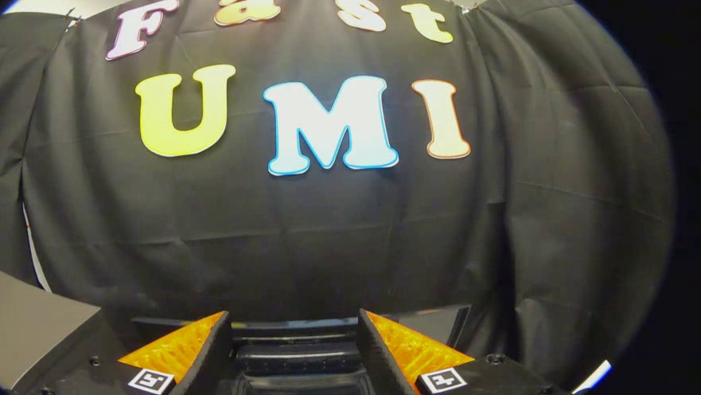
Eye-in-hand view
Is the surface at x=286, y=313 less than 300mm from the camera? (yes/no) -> No
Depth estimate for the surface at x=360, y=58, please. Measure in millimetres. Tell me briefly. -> Somewhere near 727mm.
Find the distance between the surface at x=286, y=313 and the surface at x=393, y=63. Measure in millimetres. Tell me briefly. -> Somewhere around 981mm.
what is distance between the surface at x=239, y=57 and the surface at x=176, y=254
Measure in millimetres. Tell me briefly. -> Just about 715mm.
